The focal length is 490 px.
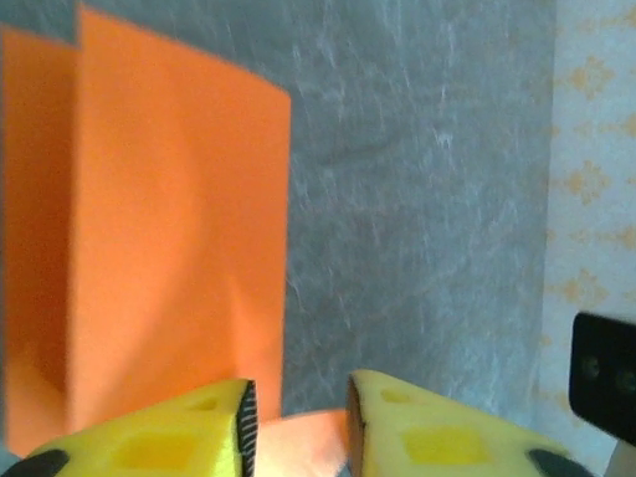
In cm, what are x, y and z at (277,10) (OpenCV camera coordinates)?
(-1.5, -8.5, 17.9)

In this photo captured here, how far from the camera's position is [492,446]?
0.230ft

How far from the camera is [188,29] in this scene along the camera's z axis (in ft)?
0.48

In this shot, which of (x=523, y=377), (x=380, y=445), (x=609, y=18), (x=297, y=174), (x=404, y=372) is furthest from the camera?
(x=609, y=18)

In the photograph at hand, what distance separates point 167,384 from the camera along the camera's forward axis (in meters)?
0.13

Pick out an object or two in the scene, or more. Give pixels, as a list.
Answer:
- paper [152, 216]

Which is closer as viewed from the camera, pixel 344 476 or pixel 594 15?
pixel 344 476

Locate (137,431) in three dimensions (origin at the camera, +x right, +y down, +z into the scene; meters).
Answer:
(-0.027, 0.029, 0.074)

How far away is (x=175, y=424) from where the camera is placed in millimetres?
73

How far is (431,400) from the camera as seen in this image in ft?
0.27

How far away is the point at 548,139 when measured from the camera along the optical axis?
595mm

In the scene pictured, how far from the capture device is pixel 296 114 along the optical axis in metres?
0.19

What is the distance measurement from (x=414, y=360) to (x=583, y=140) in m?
0.49

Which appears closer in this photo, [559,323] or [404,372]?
[404,372]

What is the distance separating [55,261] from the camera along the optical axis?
115 mm

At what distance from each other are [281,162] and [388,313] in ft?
0.41

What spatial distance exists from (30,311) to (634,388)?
18.8 cm

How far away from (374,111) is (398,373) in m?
0.14
